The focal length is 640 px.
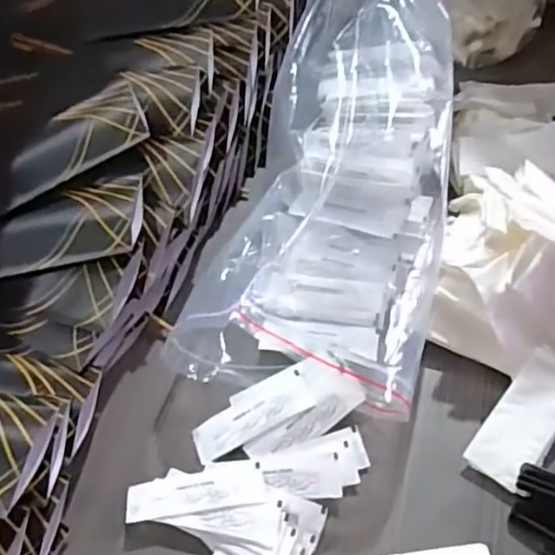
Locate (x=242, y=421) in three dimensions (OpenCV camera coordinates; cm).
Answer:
(-2.5, 10.6, 46.8)

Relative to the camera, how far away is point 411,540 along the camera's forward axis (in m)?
0.426

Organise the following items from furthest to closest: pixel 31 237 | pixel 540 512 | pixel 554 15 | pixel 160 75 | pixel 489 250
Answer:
1. pixel 554 15
2. pixel 160 75
3. pixel 31 237
4. pixel 489 250
5. pixel 540 512

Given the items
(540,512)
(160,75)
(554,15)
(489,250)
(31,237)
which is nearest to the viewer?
(540,512)

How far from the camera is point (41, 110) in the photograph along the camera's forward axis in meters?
0.567

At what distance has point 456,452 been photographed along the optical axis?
46.2 cm

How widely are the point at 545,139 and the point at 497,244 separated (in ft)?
0.545

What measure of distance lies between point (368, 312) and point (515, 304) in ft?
0.361

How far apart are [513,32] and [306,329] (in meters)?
0.443

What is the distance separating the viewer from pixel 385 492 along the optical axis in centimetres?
44.8

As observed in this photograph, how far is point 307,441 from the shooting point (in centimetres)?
45.9

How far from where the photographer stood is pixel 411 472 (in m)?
0.455

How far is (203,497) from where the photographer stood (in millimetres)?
435

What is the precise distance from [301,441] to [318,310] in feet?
0.348

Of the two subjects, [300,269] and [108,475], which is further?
[300,269]

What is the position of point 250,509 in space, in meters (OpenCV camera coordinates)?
(-0.018, 0.156, 0.428)

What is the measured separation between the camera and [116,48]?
0.585 metres

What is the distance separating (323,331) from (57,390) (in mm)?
201

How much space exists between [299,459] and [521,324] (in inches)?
7.34

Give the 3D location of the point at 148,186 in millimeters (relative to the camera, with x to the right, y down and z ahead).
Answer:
(-102, -71, 519)

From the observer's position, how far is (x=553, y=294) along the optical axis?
451mm

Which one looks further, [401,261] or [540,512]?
[401,261]

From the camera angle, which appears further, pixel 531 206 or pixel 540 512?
pixel 531 206
